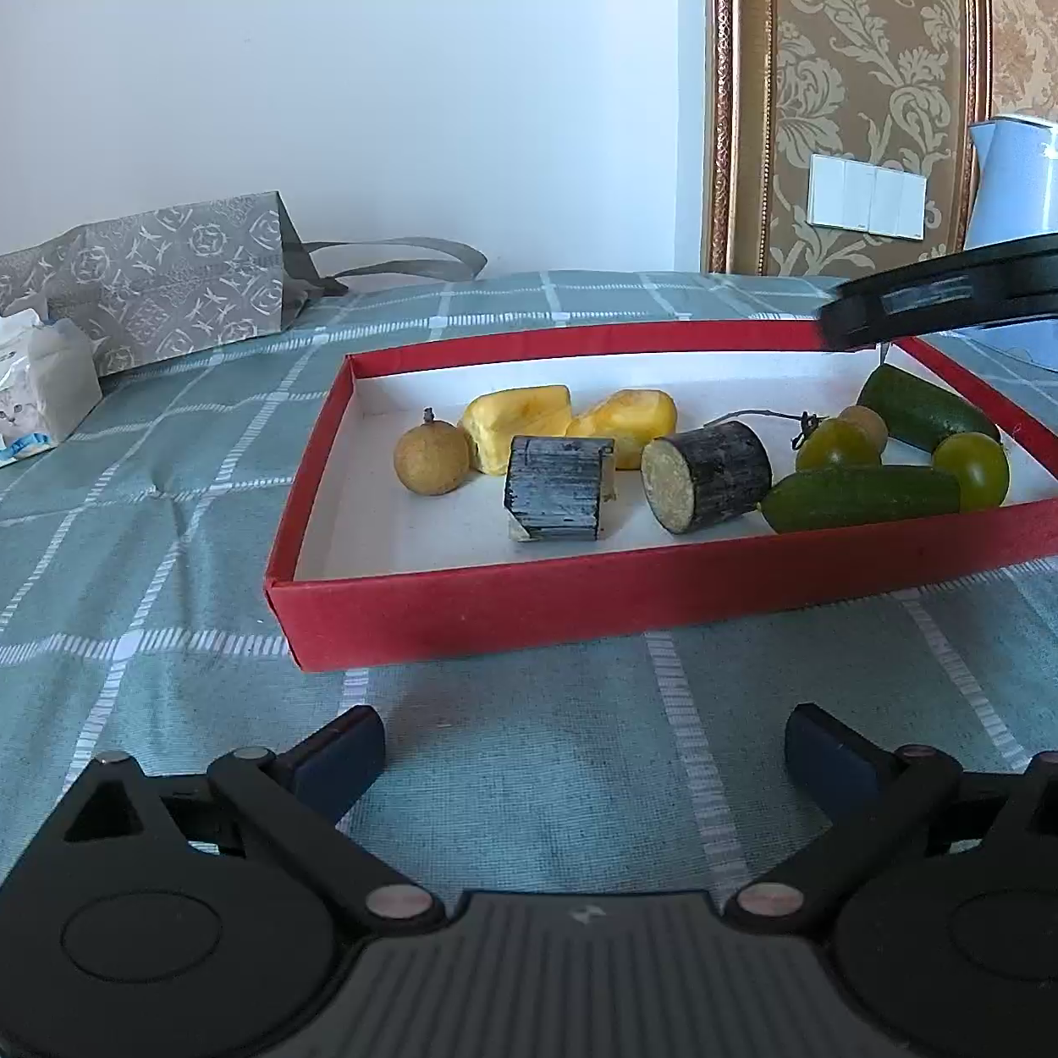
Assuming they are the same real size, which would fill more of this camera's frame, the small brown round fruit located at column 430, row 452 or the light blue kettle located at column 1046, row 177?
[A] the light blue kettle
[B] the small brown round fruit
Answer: [B] the small brown round fruit
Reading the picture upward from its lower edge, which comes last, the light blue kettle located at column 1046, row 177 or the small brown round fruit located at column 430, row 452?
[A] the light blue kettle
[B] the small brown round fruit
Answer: [A] the light blue kettle
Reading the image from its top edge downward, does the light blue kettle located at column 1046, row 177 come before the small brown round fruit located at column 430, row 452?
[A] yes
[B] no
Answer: [A] yes
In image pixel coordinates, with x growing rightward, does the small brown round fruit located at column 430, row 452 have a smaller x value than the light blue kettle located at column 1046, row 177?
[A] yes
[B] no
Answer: [A] yes
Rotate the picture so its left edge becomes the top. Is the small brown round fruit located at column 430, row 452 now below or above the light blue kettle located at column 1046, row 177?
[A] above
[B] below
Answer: [A] above
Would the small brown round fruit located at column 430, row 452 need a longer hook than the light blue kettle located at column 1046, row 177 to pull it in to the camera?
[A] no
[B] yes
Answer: [A] no
